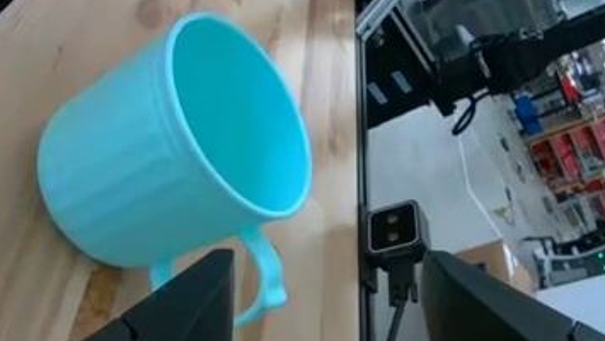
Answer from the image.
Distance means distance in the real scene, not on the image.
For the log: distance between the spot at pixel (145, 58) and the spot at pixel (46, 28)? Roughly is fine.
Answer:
0.11 m
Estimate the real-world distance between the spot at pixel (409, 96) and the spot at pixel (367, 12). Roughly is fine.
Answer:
0.21 m
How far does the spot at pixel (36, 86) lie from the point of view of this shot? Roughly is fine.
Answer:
0.26 m
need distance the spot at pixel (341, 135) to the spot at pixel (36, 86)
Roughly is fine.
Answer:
0.32 m
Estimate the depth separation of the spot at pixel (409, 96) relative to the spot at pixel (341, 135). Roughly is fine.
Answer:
0.37 m
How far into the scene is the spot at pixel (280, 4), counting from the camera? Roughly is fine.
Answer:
0.53 m
